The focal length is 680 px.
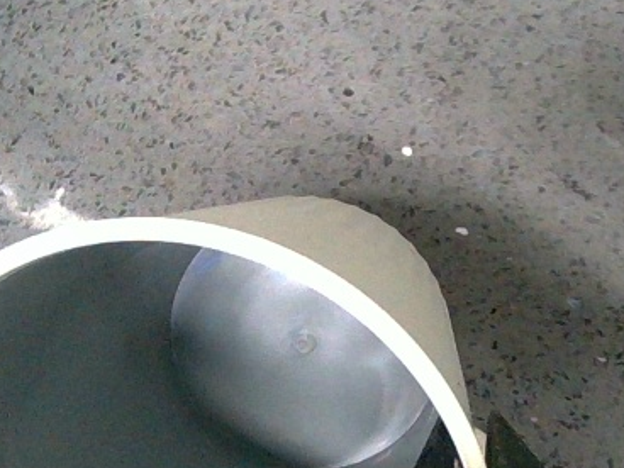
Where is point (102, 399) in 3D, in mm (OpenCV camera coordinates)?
(-42, 34, 141)

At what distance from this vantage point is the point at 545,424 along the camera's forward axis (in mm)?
187

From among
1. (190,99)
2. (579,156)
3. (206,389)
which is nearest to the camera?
(206,389)

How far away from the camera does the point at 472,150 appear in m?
0.201

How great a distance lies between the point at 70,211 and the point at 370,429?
0.383 feet

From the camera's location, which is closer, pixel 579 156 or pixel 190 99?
pixel 579 156

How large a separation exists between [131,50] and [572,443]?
7.09 inches

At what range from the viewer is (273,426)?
6.82 inches

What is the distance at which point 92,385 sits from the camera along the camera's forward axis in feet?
0.453

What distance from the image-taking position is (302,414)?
0.566 ft

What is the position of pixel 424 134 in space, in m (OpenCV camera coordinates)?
(0.034, -0.030, 0.204)

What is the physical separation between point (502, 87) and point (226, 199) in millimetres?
90

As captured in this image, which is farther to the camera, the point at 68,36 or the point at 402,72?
the point at 68,36

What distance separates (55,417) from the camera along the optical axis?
0.410 feet

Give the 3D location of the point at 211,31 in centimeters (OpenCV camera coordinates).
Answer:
(-3.1, -6.3, 21.9)

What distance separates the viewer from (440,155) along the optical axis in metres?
0.202

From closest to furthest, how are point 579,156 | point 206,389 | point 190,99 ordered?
point 206,389, point 579,156, point 190,99

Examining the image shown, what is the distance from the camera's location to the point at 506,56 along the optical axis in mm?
202

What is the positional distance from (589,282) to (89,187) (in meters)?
0.155

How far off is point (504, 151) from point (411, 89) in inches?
1.34

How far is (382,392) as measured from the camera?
169 mm

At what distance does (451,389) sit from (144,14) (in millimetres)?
183

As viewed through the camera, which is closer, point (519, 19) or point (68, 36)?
point (519, 19)
